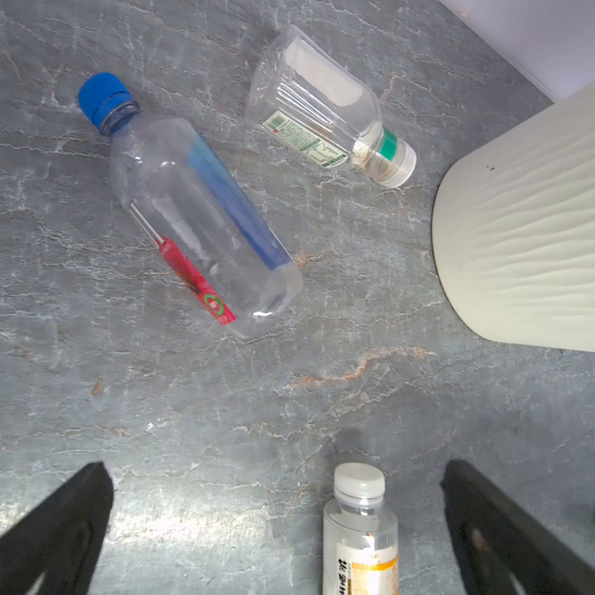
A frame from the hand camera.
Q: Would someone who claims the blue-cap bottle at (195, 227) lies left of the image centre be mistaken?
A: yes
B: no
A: B
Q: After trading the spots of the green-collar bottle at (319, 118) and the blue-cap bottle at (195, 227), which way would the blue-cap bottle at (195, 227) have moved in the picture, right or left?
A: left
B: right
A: B
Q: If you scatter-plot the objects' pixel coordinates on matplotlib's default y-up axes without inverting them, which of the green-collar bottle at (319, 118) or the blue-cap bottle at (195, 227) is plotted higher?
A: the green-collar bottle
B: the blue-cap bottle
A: B
